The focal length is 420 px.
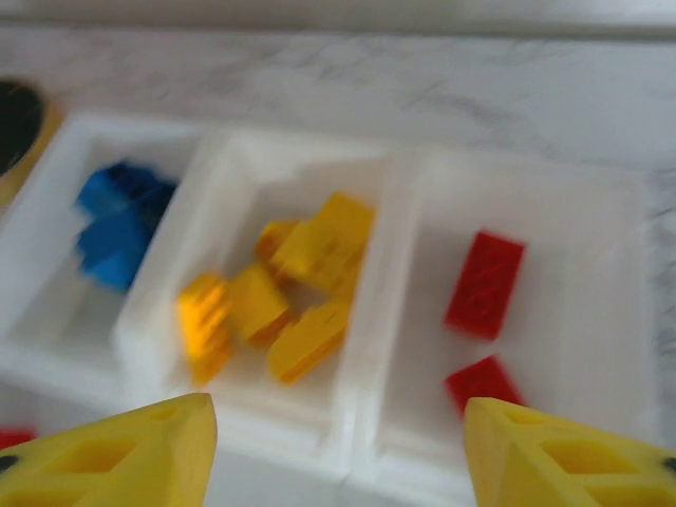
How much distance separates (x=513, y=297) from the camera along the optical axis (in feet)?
0.884

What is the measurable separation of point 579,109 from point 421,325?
8.62 inches

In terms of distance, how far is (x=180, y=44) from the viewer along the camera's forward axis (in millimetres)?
430

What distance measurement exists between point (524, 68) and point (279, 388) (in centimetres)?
32.6

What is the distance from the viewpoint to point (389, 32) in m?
0.401

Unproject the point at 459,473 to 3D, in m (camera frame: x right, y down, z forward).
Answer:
(0.058, 0.103, 0.195)

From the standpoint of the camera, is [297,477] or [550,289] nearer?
[297,477]

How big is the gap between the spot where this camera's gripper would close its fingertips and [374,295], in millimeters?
112

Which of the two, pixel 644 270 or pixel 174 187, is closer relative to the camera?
pixel 644 270

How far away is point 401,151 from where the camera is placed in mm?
235

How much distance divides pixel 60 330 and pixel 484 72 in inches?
15.59

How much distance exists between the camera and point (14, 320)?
26.8 centimetres

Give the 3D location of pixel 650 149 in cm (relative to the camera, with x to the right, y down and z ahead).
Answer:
(23.0, -7.9, 30.3)

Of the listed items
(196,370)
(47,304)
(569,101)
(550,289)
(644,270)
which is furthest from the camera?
(569,101)

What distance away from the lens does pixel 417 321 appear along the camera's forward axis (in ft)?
0.891

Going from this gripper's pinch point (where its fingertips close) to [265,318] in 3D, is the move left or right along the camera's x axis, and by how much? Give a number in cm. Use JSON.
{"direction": "left", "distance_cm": 4.5}

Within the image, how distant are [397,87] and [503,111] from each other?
0.300 feet

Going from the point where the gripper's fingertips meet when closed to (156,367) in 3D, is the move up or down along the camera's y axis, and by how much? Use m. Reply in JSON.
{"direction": "down", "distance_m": 0.023}

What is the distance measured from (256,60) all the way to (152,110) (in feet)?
0.362

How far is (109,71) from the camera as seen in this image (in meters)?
0.429

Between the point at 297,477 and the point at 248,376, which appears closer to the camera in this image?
the point at 297,477

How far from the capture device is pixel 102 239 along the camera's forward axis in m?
0.257

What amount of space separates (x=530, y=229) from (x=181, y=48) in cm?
38.5

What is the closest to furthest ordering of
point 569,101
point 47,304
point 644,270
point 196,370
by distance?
point 644,270
point 196,370
point 47,304
point 569,101

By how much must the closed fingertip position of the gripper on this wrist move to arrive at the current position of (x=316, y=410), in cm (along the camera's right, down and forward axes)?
(-1.4, 5.9, 16.5)

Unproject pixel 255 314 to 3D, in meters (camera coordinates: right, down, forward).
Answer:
(-0.051, 0.035, 0.256)

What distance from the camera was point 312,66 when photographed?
38.9 cm
